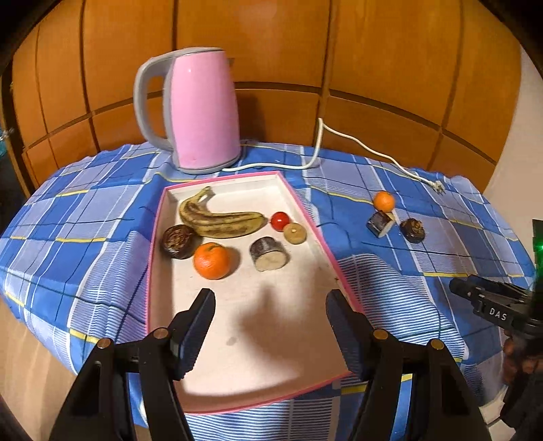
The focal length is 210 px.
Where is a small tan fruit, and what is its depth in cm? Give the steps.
Pixel: (294, 233)
Edge pixels: (287, 224), (302, 243)
Span in the image = √((302 - 287)² + (243 - 224)²) = 24 px
Physical span ≈ 2.8 cm
Depth = focal length × physical span / span in the image = 210 × 2.8 / 24 = 24.5 cm
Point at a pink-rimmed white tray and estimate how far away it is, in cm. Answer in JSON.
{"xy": [339, 278], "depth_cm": 19.6}
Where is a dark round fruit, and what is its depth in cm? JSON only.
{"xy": [178, 237], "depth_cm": 22.5}
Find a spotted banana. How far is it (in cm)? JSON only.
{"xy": [220, 220], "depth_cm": 24.2}
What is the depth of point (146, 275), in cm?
20.7
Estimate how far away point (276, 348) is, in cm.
16.8
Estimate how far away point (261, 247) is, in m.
0.211
